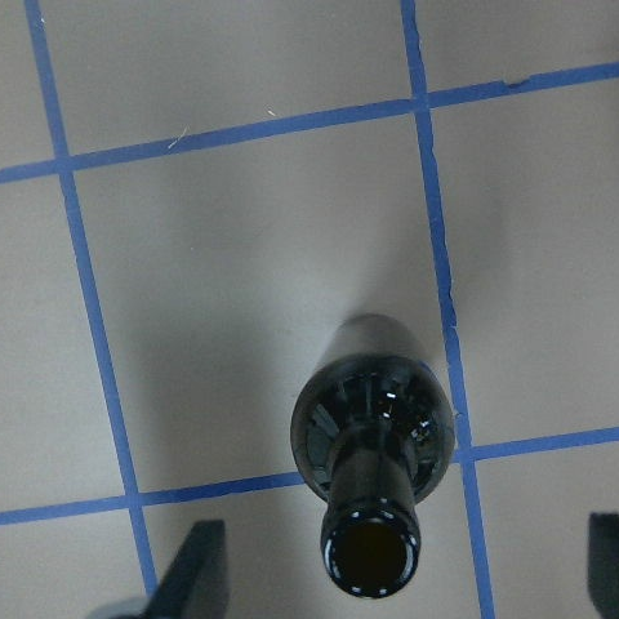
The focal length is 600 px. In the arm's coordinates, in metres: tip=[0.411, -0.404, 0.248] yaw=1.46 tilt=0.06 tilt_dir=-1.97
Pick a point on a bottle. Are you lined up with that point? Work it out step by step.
Bottle: at (370, 437)
Where the gripper would land: (403, 517)
Offset right in the image ≈ -0.012 m
Offset up in the image ≈ 0.006 m
Image right, in the arm's axes = (cos(yaw), sin(yaw)) = (cos(1.46), sin(1.46)) = (0.111, 0.994)
Image up, in the arm's axes = (-sin(yaw), cos(yaw)) = (-0.994, 0.111)
Move = offset right × image right + offset up × image up = -0.012 × (0.111, 0.994) + 0.006 × (-0.994, 0.111) = (-0.007, -0.011) m
Target = tip + move = (0.411, -0.404) + (-0.007, -0.011) = (0.404, -0.415) m
Distance to move = √((-0.007)² + (-0.011)²) = 0.013 m
Lined up (within 0.02 m)? 0.013 < 0.02, so yes
